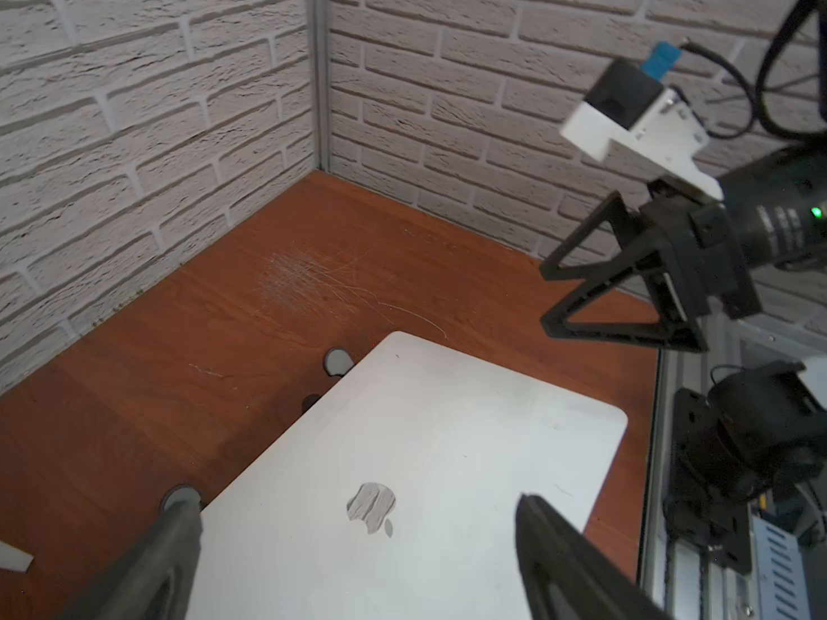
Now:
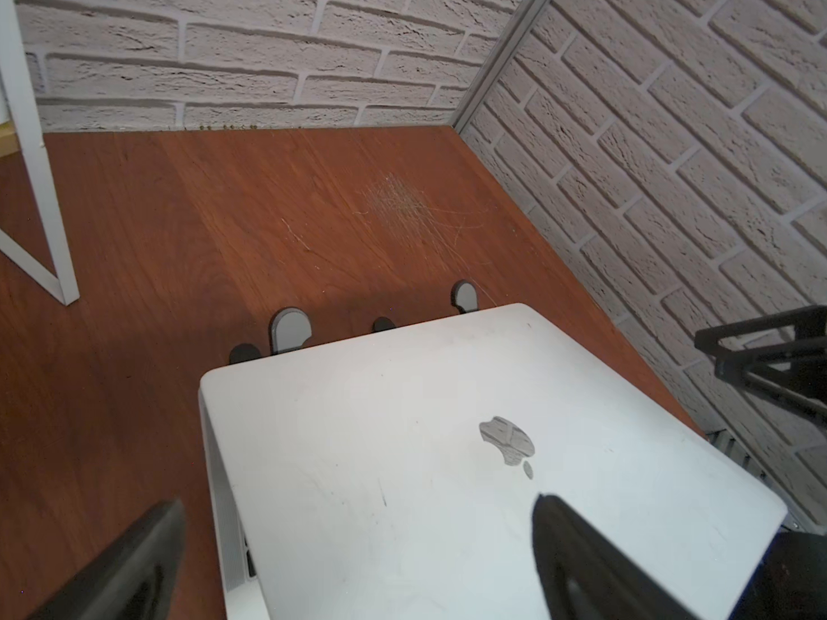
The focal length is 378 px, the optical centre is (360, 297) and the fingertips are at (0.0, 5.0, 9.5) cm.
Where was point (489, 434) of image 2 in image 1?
[354, 510]
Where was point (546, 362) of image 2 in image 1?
[413, 390]
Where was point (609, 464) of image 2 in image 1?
[467, 473]
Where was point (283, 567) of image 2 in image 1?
out of view
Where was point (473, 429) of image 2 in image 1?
[341, 511]
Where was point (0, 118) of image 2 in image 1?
out of view
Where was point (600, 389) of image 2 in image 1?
[462, 390]
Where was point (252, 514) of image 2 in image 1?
out of view
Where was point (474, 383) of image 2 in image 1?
[342, 458]
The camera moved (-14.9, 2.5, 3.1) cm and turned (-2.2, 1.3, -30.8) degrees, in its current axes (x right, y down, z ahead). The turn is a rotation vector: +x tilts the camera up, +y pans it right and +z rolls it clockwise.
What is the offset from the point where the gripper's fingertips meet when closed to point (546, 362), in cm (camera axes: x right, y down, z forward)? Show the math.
In image 1: (413, 390)
Lens distortion: small
With the camera's turn undone = (413, 390) rotated by (2.2, -1.3, 30.8) degrees = (354, 387)
Disparity in x = 354 − 546 = -192 px
Pixels from centre = 354 − 360 = -6 px
Depth = (focal length × move right − pixels from centre × move ahead) ÷ disparity = (378 × (-14.9) − (-6) × 3.1) ÷ (-192) = (-5632.2 − (-18.6)) ÷ (-192) = -5613.6 ÷ (-192) = 29.2 cm
Right of the camera ≈ 14.4 cm
Down from the camera ≈ 4.7 cm
Offset = (right, down, depth) − fingertips = (14.4, 4.7, 29.2) − (0.0, 5.0, 9.5) = (14.4, -0.3, 19.7) cm
Between the fingers? no
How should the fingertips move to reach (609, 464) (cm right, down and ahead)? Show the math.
In image 1: (467, 473)
Lens distortion: small
With the camera's turn undone = (467, 473) rotated by (2.2, -1.3, 30.8) degrees = (357, 483)
Disparity in x = 357 − 609 = -252 px
Pixels from centre = 357 − 360 = -3 px
Depth = (focal length × move right − pixels from centre × move ahead) ÷ disparity = (378 × (-14.9) − (-3) × 3.1) ÷ (-252) = (-5632.2 − (-9.3)) ÷ (-252) = -5622.9 ÷ (-252) = 22.3 cm
Right of the camera ≈ 14.8 cm
Down from the camera ≈ 9.2 cm
Offset = (right, down, depth) − fingertips = (14.8, 9.2, 22.3) − (0.0, 5.0, 9.5) = (14.8, 4.2, 12.8) cm
Between the fingers? no
